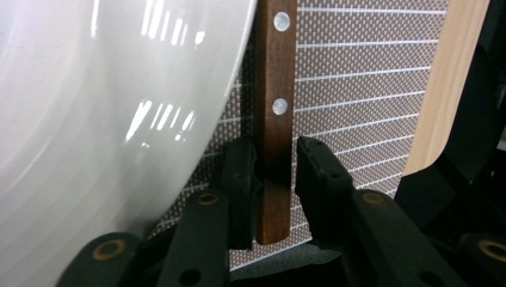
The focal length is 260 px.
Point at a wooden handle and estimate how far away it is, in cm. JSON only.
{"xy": [275, 46], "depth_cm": 7.3}
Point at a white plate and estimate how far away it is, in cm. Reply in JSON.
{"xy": [118, 67], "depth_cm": 5.0}
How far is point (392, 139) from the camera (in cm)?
14.4
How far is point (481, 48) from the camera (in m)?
0.52
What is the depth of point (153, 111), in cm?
5.3
